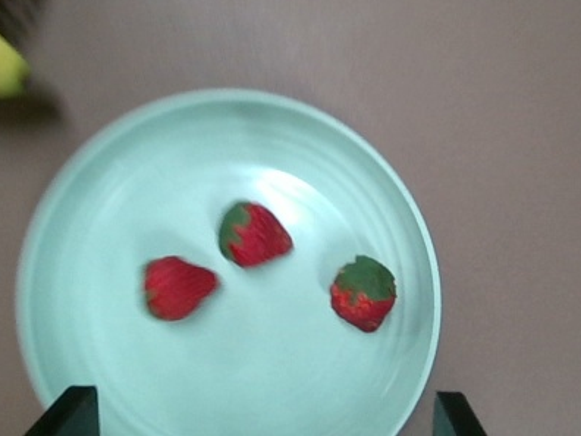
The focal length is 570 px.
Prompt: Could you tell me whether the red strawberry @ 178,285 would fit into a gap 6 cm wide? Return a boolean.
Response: True

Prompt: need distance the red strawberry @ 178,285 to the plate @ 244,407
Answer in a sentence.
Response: Measured in 3D, the distance from the red strawberry @ 178,285 to the plate @ 244,407 is 7.2 cm.

